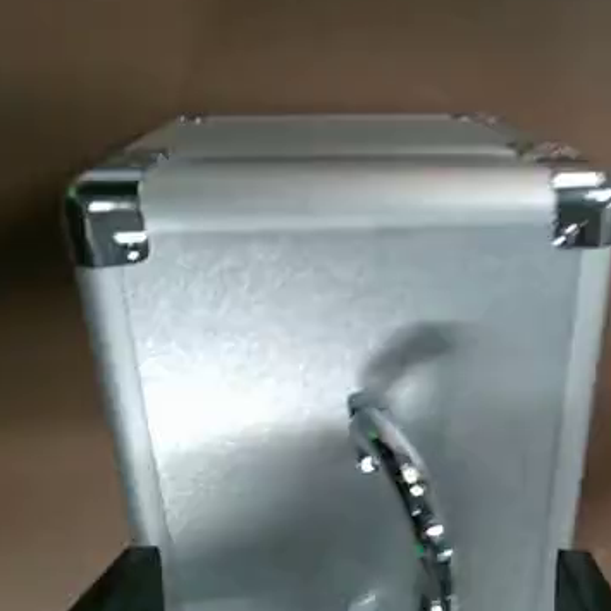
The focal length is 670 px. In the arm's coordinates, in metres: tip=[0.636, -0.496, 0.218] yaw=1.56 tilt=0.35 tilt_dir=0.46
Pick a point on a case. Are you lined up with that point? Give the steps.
Case: at (295, 436)
Going straight down, the gripper lands at: (343, 424)
Error right in the image ≈ -0.015 m
Error up in the image ≈ -0.003 m
Image right, in the arm's axes = (cos(yaw), sin(yaw)) = (cos(1.56), sin(1.56)) = (0.011, 1.000)
Image up, in the arm's axes = (-sin(yaw), cos(yaw)) = (-1.000, 0.011)
Move = error right × image right + error up × image up = -0.015 × (0.011, 1.000) + (-0.003) × (-1.000, 0.011) = (0.003, -0.015) m
Target = tip + move = (0.636, -0.496) + (0.003, -0.015) = (0.639, -0.511) m
Length of the move = √(0.003² + (-0.015)²) = 0.015 m
Lined up (within 0.02 m)? 0.015 < 0.02, so yes
